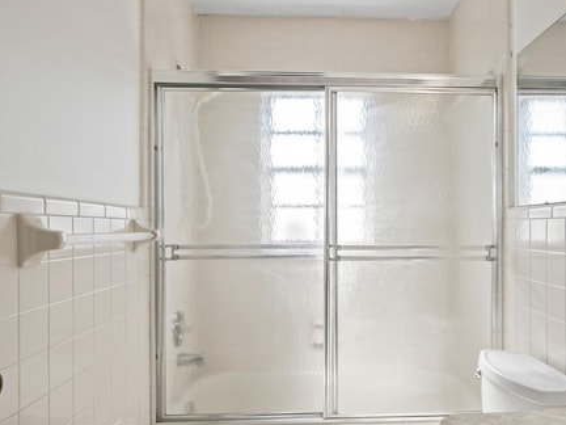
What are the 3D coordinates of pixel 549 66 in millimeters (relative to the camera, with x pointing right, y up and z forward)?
(882, 484, 1455)

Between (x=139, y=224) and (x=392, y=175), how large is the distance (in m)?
1.00

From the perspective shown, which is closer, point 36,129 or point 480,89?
point 36,129

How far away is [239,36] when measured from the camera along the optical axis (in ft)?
8.78

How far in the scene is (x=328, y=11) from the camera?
8.38 ft

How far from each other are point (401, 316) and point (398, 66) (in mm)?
1489

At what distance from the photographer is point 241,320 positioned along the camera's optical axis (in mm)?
1959

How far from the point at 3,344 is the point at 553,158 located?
1.58 m

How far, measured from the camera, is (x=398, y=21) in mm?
2633

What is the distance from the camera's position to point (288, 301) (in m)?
1.95

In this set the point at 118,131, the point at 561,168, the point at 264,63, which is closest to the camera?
the point at 561,168

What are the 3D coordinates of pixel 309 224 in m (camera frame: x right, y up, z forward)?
(0.12, -0.05, 1.94)

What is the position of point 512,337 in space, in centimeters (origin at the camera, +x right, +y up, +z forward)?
(91, -50, 173)

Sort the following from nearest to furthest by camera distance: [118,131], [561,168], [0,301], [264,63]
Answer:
[0,301]
[561,168]
[118,131]
[264,63]

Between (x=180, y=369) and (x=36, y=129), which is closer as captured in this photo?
(x=36, y=129)

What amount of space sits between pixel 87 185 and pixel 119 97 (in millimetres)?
426

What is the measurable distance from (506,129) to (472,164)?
196 mm

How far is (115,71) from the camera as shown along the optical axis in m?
1.66

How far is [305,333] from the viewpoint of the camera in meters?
1.93

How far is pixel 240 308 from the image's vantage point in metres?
1.96

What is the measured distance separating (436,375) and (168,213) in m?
1.31

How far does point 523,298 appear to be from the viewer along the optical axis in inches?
64.4
